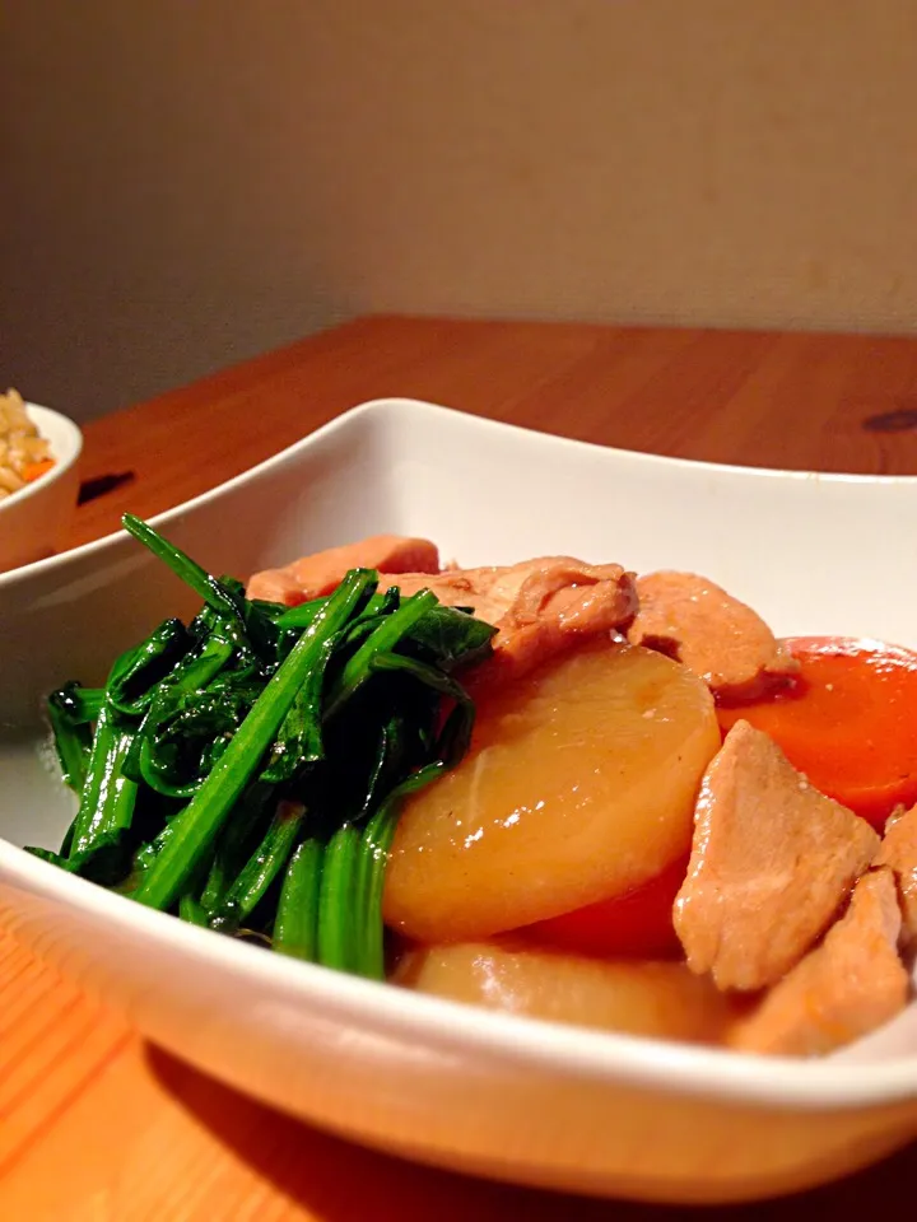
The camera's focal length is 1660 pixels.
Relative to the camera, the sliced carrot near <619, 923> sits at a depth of 27 cm.
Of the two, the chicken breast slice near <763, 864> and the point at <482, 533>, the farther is the point at <482, 533>.
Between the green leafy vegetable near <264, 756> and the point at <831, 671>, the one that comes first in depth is the green leafy vegetable near <264, 756>.
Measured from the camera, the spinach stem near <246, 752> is 27 cm away.
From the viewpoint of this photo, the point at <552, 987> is 26 cm away.
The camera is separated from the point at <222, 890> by 27 cm.
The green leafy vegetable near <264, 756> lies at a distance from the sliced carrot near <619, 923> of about 6 cm.
